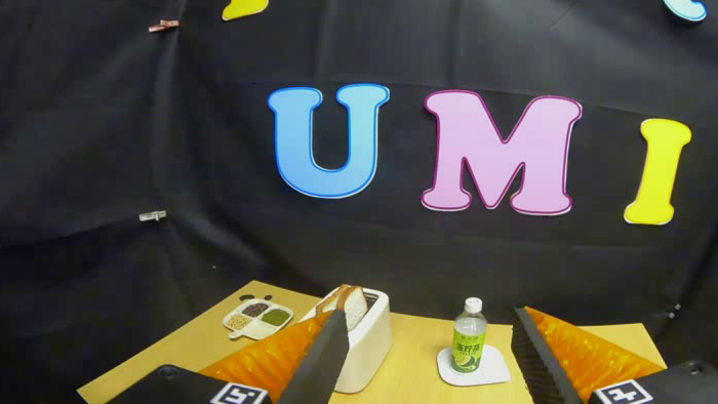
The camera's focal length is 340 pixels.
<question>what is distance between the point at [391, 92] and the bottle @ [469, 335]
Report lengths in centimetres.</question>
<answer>62.6</answer>
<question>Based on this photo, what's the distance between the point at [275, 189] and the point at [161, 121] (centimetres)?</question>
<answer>59.1</answer>
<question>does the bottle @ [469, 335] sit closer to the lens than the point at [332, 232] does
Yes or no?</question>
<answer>yes</answer>
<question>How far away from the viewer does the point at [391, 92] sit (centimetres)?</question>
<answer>75.7</answer>
